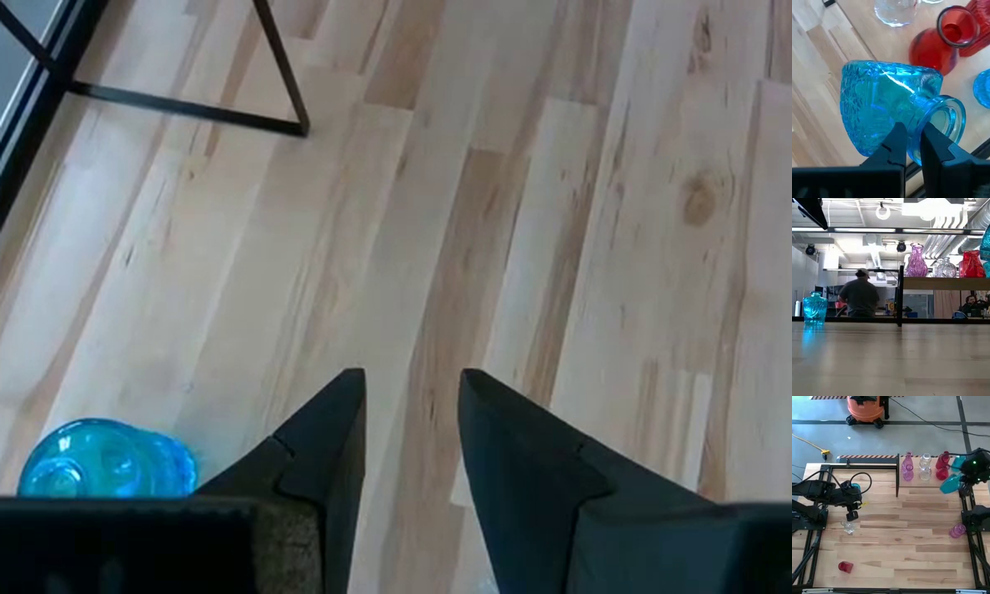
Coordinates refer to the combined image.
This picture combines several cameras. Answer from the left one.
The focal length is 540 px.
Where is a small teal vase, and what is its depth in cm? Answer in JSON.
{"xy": [102, 464], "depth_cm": 26.1}
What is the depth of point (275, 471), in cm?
6.4
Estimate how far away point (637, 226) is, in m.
0.344
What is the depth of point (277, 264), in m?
0.366
